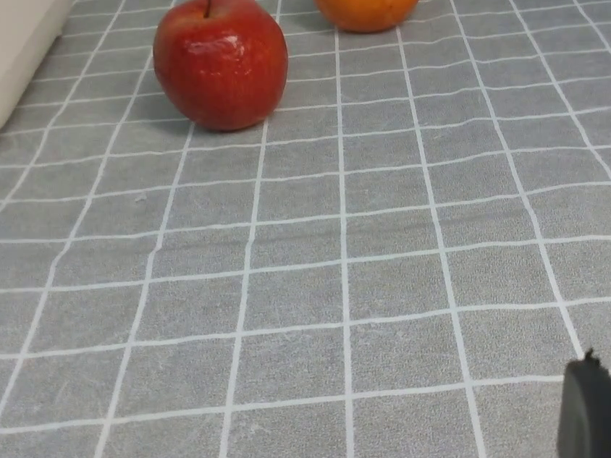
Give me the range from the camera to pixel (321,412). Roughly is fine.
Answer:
about 26 cm
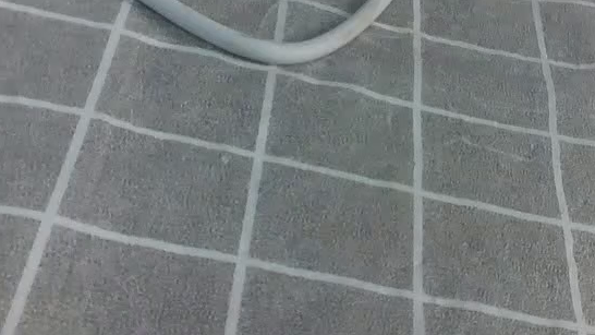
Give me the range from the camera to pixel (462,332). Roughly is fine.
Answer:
about 26 cm
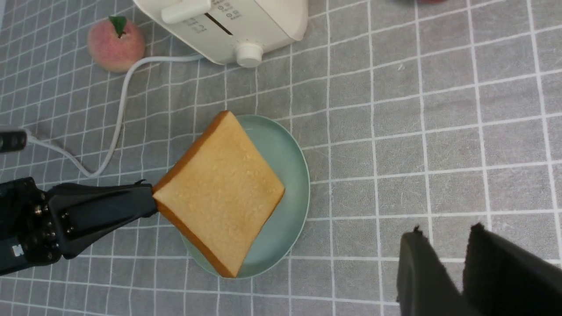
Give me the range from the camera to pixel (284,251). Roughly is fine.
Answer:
about 42 cm
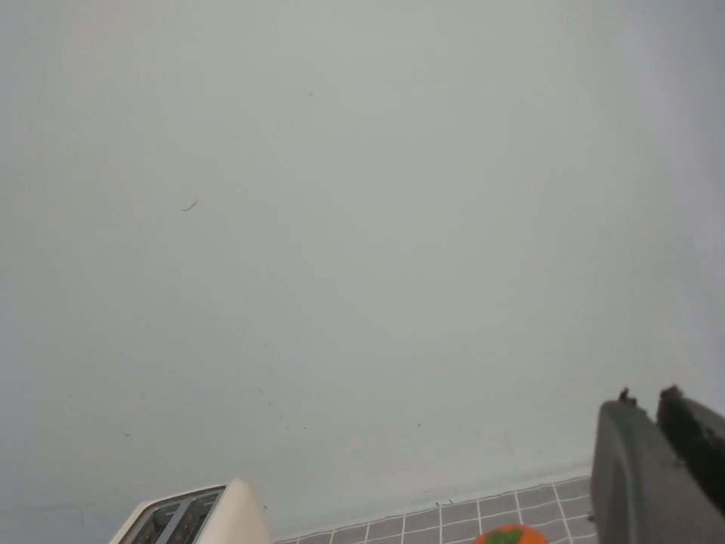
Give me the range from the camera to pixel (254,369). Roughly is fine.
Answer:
about 88 cm
